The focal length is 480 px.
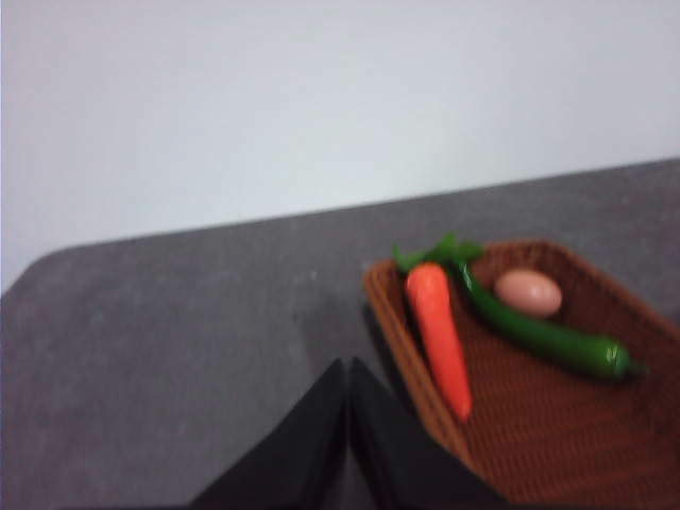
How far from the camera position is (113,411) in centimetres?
40.9

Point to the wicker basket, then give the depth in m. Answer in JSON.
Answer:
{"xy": [553, 426], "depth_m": 0.342}

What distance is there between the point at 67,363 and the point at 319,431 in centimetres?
47.6

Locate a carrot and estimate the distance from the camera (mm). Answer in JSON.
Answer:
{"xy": [438, 335], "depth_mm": 385}

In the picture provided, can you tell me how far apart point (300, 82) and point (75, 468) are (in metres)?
0.520

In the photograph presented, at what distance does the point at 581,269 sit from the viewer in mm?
429

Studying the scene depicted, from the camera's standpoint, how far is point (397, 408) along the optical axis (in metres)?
0.094

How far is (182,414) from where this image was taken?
1.308 ft

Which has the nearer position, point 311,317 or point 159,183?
point 311,317

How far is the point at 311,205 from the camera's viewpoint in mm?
758

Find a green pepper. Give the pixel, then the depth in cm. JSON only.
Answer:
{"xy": [531, 330], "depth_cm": 39.9}

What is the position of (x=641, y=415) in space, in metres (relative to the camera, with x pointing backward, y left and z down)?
(-0.341, -0.206, 0.113)

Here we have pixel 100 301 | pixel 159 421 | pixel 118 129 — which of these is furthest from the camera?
pixel 118 129

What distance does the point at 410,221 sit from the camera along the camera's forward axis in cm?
70.1

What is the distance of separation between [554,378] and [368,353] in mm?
157

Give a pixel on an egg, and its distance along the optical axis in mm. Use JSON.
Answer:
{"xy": [528, 292], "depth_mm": 428}

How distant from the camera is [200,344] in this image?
481 mm

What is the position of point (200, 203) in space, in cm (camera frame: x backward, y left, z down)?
(-72.2, 22.1, -7.8)

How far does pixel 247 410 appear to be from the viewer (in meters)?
0.396

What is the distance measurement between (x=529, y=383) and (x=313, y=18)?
1.693ft

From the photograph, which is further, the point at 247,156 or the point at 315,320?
the point at 247,156
